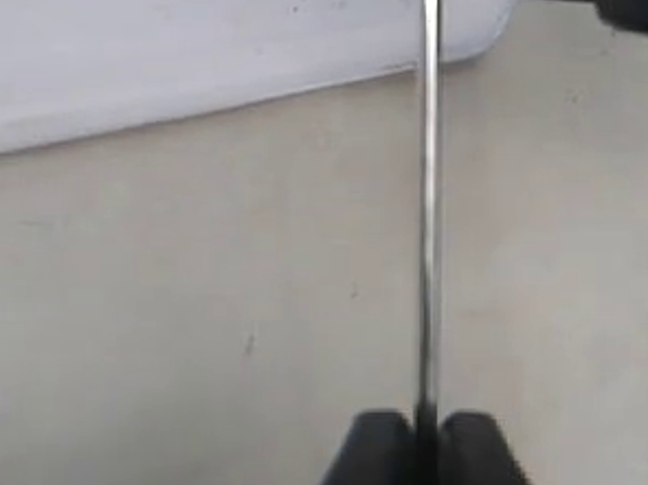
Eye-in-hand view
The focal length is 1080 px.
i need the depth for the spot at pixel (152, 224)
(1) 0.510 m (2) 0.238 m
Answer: 2
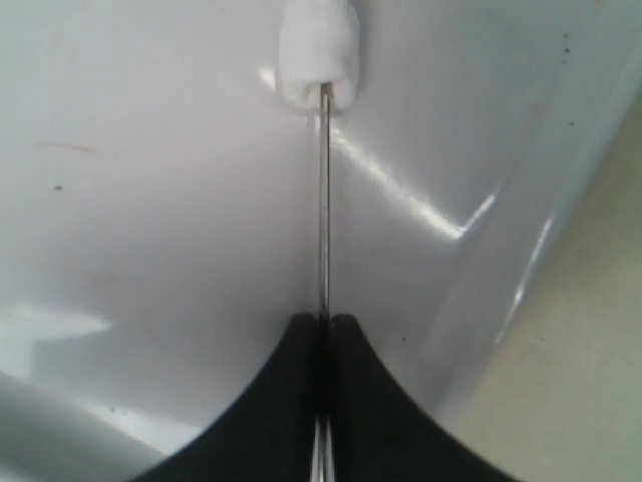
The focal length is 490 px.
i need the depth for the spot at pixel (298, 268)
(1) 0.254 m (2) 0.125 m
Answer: 2
